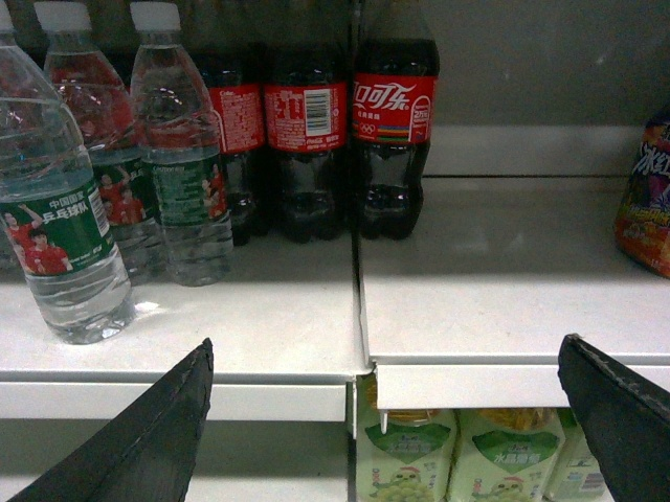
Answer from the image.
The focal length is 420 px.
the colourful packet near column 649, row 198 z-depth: 37.4 cm
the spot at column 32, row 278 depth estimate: 27.6 cm
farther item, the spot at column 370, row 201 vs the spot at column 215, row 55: the spot at column 370, row 201
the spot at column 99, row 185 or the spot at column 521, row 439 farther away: the spot at column 521, row 439
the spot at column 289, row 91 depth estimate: 36.7 cm
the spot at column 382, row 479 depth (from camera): 42.1 cm
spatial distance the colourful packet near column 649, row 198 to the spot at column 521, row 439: 25.0 cm
